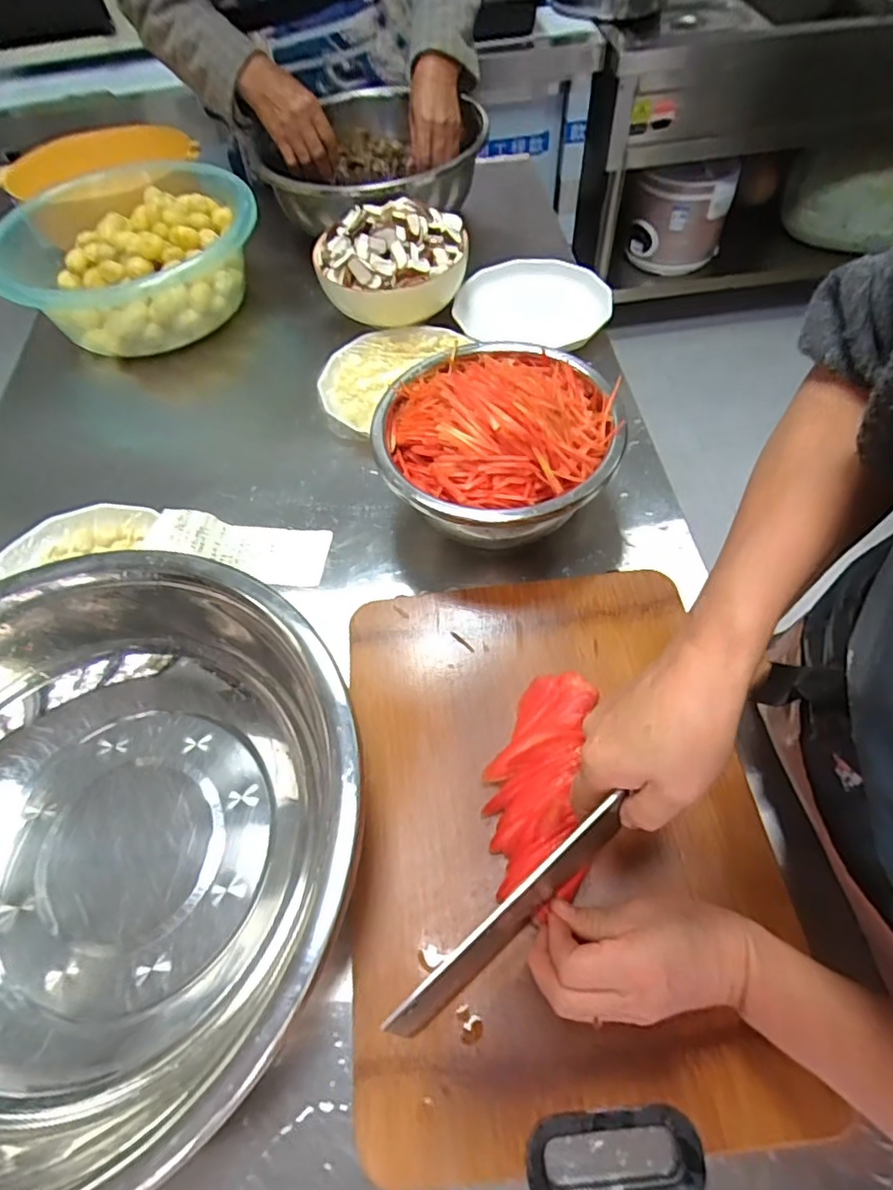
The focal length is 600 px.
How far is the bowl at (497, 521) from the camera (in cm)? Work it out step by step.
Opposite edges: (370, 439), (627, 439)
Physical size: about 24.4 cm
Size in pixels = 627 - 370 = 257 px
Depth = focal length * physical size / size in pixels = 600 * 24.4 / 257 = 57.0 cm
